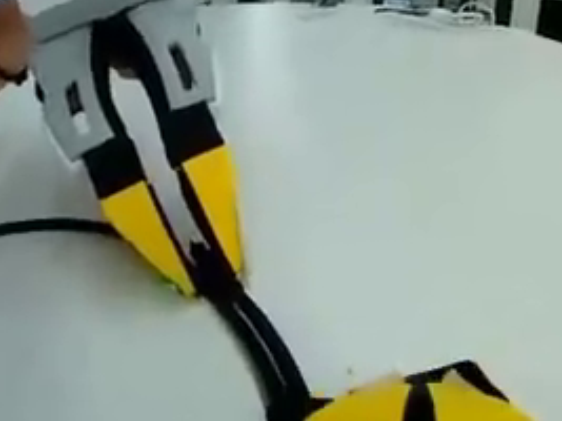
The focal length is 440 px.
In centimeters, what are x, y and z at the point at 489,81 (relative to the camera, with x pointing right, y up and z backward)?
(25.2, 16.0, -48.6)

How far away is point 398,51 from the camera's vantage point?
0.64 metres

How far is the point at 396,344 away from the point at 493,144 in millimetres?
220

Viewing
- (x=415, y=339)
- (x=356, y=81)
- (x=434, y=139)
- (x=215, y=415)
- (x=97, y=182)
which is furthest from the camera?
(x=356, y=81)

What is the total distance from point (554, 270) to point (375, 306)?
0.09 m

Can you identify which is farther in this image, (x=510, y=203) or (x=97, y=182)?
(x=510, y=203)

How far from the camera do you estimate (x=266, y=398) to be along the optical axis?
129mm

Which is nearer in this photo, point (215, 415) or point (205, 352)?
point (215, 415)

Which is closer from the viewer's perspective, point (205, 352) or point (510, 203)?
point (205, 352)

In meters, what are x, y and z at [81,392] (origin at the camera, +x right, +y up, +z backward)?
(-0.071, -0.060, -0.130)

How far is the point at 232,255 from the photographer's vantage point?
17.1 centimetres

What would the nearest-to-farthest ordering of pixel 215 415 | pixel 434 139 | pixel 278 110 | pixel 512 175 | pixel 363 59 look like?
pixel 215 415 → pixel 512 175 → pixel 434 139 → pixel 278 110 → pixel 363 59

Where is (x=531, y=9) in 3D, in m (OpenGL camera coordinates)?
(1.641, 1.384, -2.440)

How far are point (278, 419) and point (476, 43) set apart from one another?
82.8 centimetres

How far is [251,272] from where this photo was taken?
0.18 metres

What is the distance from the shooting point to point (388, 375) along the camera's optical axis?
0.13 meters

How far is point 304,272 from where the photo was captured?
184 mm

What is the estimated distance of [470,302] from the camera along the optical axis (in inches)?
6.29

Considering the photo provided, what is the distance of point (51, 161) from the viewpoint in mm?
294

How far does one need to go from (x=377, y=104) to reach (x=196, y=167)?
0.872 ft

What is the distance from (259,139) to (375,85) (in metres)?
0.20

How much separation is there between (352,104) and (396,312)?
272mm

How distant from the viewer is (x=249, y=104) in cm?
39.5
